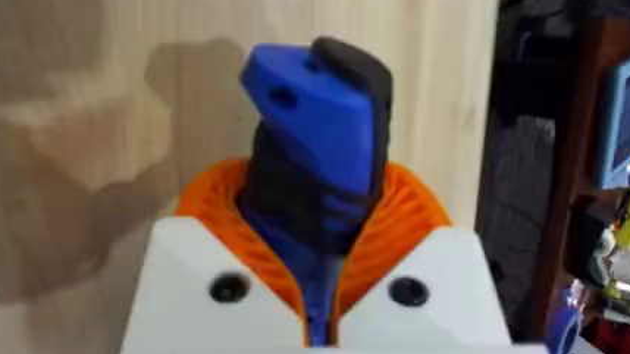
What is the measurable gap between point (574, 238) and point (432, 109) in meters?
0.618

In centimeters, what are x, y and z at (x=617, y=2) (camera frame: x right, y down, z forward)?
(101.3, -58.7, 179.0)

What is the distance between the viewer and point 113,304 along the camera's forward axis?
217 mm

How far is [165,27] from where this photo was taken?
201 millimetres

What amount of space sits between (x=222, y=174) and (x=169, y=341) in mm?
64

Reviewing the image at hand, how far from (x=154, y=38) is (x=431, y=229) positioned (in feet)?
0.407

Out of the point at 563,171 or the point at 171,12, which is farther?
the point at 563,171

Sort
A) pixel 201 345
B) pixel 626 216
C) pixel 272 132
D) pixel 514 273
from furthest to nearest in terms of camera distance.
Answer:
pixel 514 273 > pixel 626 216 > pixel 272 132 > pixel 201 345

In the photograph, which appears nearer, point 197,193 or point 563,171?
point 197,193

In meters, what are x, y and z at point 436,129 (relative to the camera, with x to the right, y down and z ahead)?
(0.082, -0.032, 0.363)

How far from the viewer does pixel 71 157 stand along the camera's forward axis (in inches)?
7.39

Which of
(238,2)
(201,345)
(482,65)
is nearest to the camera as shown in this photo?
(201,345)

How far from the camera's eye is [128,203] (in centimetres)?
20.9

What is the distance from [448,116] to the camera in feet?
1.211

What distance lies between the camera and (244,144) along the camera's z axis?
24.4cm

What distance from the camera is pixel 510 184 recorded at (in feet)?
5.780

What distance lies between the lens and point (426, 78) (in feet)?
1.106

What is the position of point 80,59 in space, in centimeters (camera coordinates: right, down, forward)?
(-8.1, -4.0, 18.1)

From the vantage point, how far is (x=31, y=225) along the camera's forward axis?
18.4 cm

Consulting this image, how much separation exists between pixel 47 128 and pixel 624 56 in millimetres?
932

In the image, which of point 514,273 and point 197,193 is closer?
point 197,193

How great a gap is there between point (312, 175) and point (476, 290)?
0.177 feet

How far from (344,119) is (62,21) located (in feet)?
0.336
